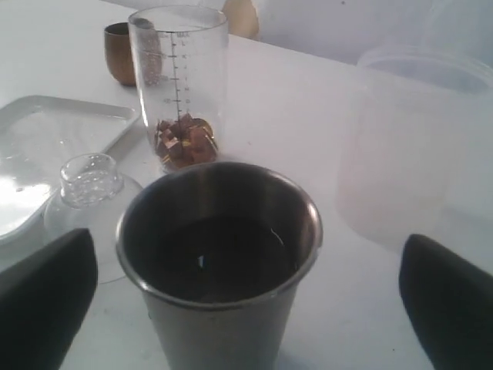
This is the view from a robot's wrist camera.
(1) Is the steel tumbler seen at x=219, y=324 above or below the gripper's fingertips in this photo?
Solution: Below.
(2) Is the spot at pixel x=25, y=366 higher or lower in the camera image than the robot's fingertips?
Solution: Lower.
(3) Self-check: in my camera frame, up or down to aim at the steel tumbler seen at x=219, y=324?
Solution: Down.
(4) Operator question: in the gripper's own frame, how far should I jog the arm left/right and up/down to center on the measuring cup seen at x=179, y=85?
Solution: Left: 5.7cm, up: 2.6cm.
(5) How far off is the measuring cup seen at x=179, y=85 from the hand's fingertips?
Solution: About 24.7cm.
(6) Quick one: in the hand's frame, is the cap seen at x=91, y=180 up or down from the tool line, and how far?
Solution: Down: 3.9cm.
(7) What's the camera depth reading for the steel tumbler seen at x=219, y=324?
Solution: About 14.7cm.
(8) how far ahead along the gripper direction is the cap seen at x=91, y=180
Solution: About 17.6cm.
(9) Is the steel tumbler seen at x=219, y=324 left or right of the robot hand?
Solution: Left.
